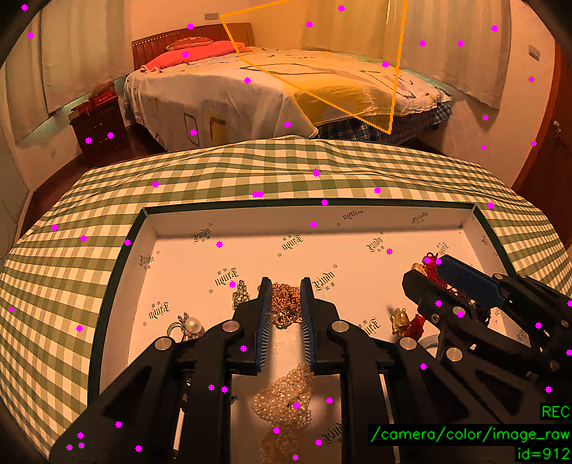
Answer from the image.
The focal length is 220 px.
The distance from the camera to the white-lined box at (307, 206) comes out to 168 mm.
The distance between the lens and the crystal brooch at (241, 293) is 149 mm.
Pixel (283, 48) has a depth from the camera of 1695 mm.
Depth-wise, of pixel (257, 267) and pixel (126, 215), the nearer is pixel (257, 267).
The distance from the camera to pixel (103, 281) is 146 mm.
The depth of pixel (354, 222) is 182 mm.
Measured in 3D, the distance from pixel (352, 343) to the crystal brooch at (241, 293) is 99 mm.
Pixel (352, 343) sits 67 mm from the camera.
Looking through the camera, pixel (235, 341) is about 73 mm away.
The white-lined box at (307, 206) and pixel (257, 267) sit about 61 mm from each other.
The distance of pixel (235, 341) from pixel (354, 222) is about 141 mm.
